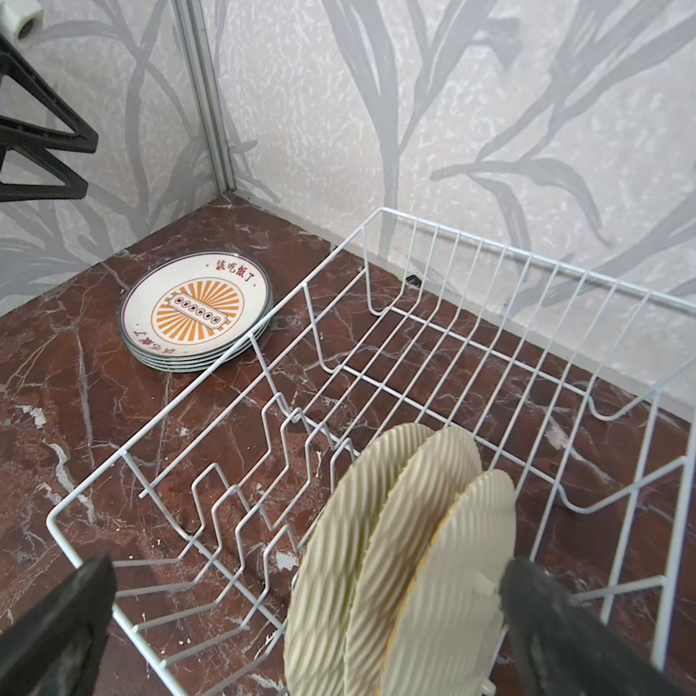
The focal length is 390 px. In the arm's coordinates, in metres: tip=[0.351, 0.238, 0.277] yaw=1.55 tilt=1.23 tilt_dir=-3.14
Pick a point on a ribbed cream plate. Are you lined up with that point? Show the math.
Ribbed cream plate: pixel (322, 586)
Where the gripper would land if it went straight down: (327, 670)
Error right in the image ≈ -0.001 m
Error up in the image ≈ 0.029 m
Image right, in the arm's axes = (cos(yaw), sin(yaw)) = (cos(1.55), sin(1.55)) = (0.021, 1.000)
Image up, in the arm's axes = (-sin(yaw), cos(yaw)) = (-1.000, 0.021)
Move = error right * image right + error up * image up = -0.001 * (0.021, 1.000) + 0.029 * (-1.000, 0.021) = (-0.029, 0.000) m
Goal = tip + move = (0.351, 0.238) + (-0.029, 0.000) = (0.322, 0.238) m
Distance to move = sqrt((-0.029)^2 + 0.000^2) = 0.029 m
Lined up (within 0.02 m)? 0.029 >= 0.02, so no
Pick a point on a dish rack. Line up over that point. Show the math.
Dish rack: pixel (438, 327)
Where the gripper would land if it went straight down: (327, 670)
Error right in the image ≈ 0.147 m
Error up in the image ≈ 0.331 m
Image right, in the arm's axes = (cos(yaw), sin(yaw)) = (cos(1.55), sin(1.55)) = (0.021, 1.000)
Image up, in the arm's axes = (-sin(yaw), cos(yaw)) = (-1.000, 0.021)
Move = error right * image right + error up * image up = 0.147 * (0.021, 1.000) + 0.331 * (-1.000, 0.021) = (-0.328, 0.154) m
Goal = tip + move = (0.351, 0.238) + (-0.328, 0.154) = (0.023, 0.392) m
Distance to move = sqrt((-0.328)^2 + 0.154^2) = 0.362 m
Lined up to begin with (within 0.02 m)? 0.362 >= 0.02, so no
